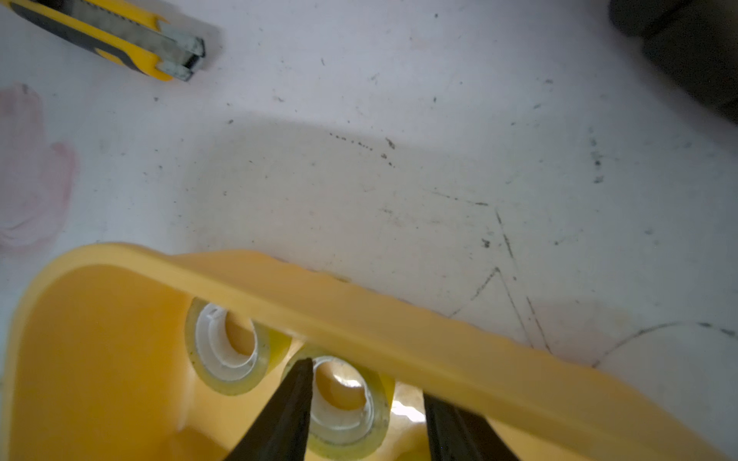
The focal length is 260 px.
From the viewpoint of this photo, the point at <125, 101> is 0.15 metres away.
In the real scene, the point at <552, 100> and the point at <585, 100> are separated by 0.01 metres, point to point.
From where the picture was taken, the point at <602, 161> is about 0.10 metres away.
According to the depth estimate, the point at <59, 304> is 0.09 metres from the camera.
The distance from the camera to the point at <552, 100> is 0.10 metres.
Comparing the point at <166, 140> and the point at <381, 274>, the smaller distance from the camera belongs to the point at <381, 274>.
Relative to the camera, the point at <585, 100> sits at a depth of 0.10 metres.
